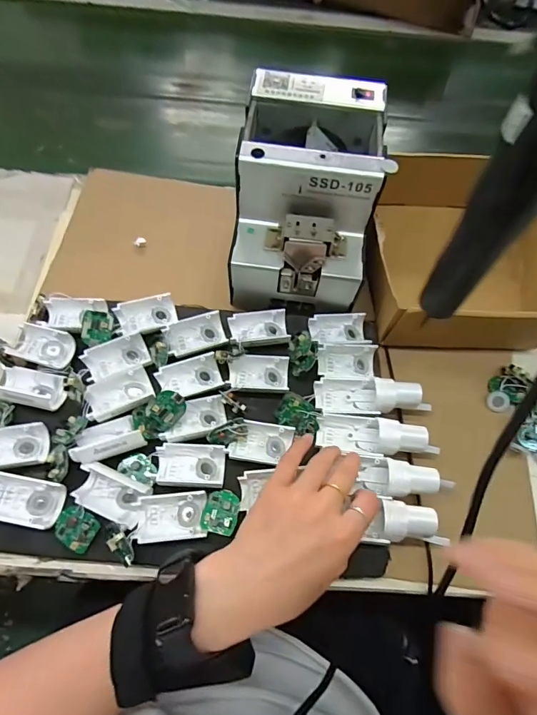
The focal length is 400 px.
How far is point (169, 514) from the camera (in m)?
0.31
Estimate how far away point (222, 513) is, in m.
0.33
